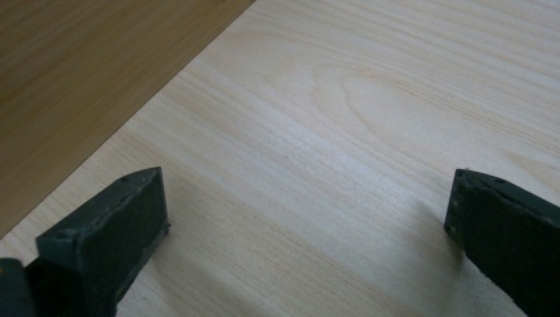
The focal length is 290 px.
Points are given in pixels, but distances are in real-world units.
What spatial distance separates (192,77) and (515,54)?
0.148 m

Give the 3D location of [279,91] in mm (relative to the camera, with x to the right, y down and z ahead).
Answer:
(0, -28, 123)

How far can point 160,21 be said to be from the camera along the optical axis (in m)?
0.106

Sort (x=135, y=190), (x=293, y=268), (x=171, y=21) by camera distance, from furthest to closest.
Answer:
(x=171, y=21)
(x=293, y=268)
(x=135, y=190)

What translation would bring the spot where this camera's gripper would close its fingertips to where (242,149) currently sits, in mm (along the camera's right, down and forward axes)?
(-23, -10, -3)

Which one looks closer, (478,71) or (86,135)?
(86,135)

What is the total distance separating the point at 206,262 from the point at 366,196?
58mm

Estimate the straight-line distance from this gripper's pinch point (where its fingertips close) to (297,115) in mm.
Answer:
24

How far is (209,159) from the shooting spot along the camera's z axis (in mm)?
108

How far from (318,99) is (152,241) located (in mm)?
82

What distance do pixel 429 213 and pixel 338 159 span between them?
0.118 feet

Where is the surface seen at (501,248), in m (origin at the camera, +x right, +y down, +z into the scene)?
(0.052, 0.021, 0.067)

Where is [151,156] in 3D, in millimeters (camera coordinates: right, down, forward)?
(-49, -1, 108)

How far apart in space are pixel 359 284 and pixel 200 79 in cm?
10.2

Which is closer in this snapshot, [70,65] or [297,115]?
[70,65]

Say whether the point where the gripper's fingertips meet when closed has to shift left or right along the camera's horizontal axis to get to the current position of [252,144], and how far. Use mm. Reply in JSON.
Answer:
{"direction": "left", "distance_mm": 19}

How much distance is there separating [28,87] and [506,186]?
129 millimetres

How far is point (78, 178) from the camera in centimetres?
10.4

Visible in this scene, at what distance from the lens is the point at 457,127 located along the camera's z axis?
11.3 cm

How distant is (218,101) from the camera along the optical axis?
0.394 ft

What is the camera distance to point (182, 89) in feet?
0.404

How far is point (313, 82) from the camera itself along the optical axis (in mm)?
125

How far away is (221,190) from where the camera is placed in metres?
0.102

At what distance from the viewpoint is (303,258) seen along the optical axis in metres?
0.091

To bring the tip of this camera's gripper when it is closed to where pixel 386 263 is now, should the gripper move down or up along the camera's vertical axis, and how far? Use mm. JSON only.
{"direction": "down", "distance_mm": 26}

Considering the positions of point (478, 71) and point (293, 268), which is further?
point (478, 71)

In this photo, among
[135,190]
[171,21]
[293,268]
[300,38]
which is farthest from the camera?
[300,38]
